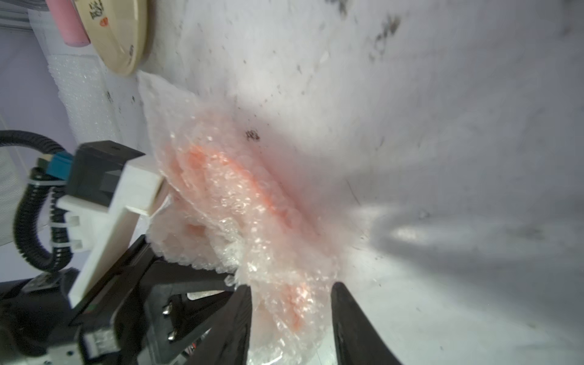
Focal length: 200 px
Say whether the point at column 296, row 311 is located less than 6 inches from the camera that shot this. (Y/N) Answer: Y
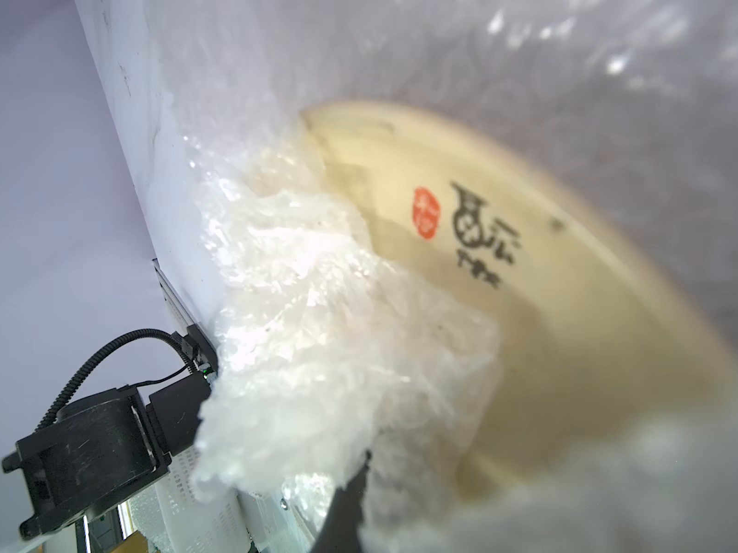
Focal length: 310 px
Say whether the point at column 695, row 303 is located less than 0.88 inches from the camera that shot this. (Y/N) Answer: N
